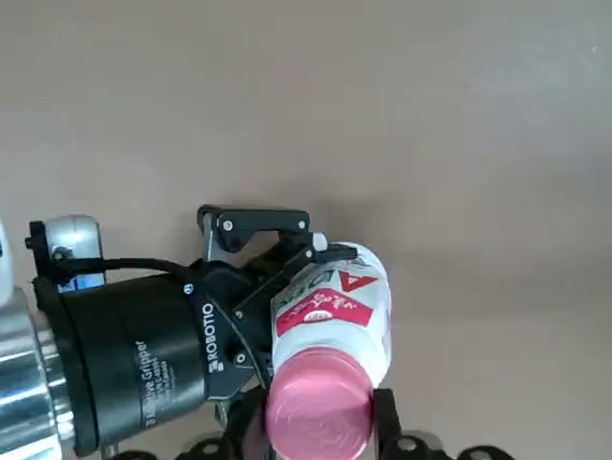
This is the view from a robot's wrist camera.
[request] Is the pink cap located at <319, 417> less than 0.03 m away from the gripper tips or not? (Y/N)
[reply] Y.
